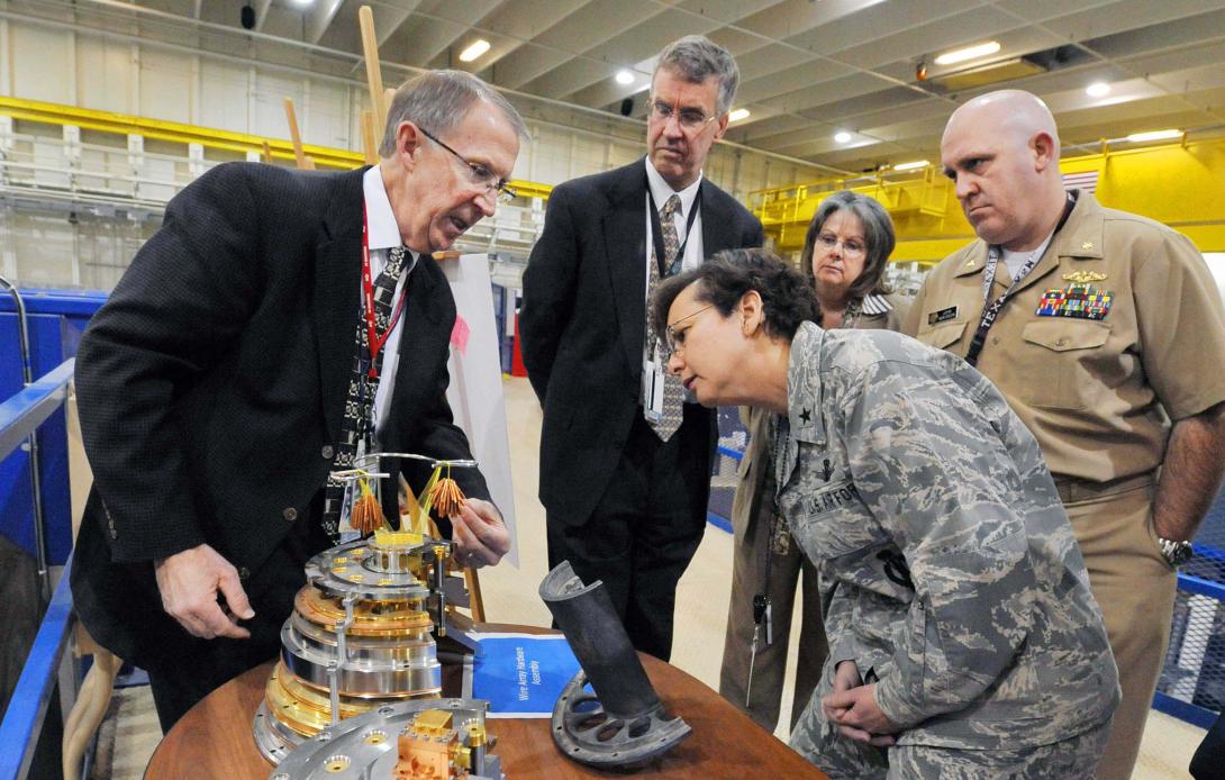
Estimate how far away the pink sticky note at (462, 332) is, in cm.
241.6
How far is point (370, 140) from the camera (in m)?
2.371
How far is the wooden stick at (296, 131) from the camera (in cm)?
259.1
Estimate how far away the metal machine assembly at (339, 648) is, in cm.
91.9
